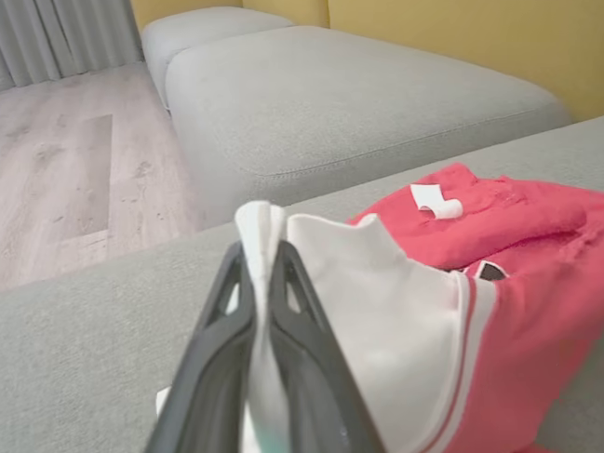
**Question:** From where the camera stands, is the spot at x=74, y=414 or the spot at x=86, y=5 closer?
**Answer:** The spot at x=74, y=414

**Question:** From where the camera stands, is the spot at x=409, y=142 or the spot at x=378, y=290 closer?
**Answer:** The spot at x=378, y=290

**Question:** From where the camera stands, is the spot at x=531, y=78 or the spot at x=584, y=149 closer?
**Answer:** The spot at x=584, y=149

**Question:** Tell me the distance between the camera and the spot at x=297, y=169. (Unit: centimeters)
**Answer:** 60.7 cm

